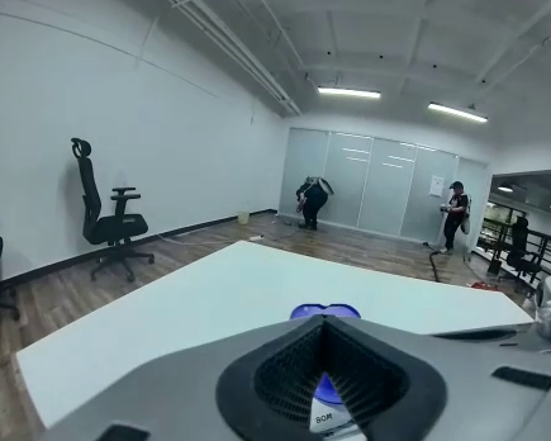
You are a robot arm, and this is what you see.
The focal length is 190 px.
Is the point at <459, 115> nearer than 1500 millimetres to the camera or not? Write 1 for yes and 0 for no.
0
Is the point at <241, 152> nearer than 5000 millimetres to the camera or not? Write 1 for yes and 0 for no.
1
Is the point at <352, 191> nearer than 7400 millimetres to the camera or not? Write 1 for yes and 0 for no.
1
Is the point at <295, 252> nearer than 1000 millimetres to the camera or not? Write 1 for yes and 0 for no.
0
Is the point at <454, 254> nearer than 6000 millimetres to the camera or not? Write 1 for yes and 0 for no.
1
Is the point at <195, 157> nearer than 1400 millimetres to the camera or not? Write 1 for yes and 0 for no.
0
